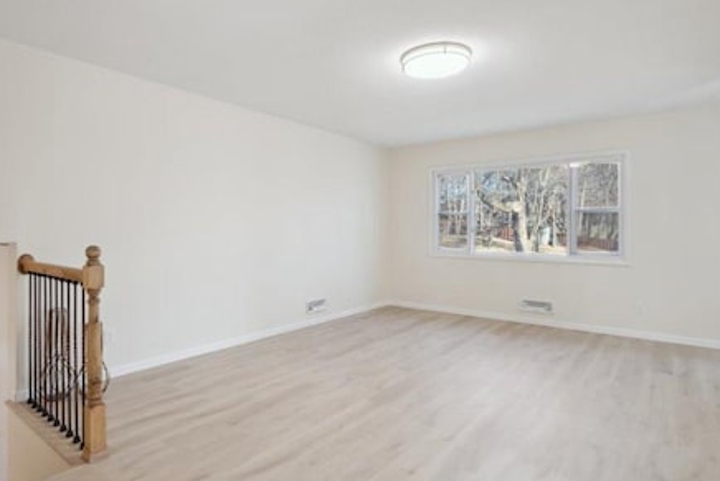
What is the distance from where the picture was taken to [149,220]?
376 cm

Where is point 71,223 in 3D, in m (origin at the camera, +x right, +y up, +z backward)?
(-2.27, 0.13, -3.22)

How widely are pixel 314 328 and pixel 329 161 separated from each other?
224cm

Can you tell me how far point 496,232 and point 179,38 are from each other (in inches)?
188

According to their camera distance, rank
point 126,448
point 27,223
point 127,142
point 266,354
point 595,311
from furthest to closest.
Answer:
1. point 595,311
2. point 266,354
3. point 127,142
4. point 27,223
5. point 126,448

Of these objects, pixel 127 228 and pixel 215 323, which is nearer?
pixel 127 228

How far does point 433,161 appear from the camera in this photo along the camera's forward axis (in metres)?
6.70

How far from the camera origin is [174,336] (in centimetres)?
393

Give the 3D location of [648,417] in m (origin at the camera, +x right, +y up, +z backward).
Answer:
(1.88, -1.17, -3.09)

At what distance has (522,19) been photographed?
2.83 metres

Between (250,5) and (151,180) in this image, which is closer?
(250,5)

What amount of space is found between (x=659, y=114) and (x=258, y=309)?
4915 millimetres

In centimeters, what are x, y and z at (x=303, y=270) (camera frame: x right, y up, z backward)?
(-75, -37, -549)

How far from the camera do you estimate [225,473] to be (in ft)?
7.19

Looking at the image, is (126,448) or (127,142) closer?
(126,448)

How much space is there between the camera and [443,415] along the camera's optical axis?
299 centimetres

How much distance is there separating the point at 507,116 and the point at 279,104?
262 centimetres

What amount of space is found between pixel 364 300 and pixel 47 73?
4.79 m

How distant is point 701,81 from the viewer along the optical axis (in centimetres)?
415

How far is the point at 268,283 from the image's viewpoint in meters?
4.99

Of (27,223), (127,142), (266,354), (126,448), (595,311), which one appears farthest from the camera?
(595,311)

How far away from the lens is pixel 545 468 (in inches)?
94.3

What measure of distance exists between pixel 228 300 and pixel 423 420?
96.9 inches
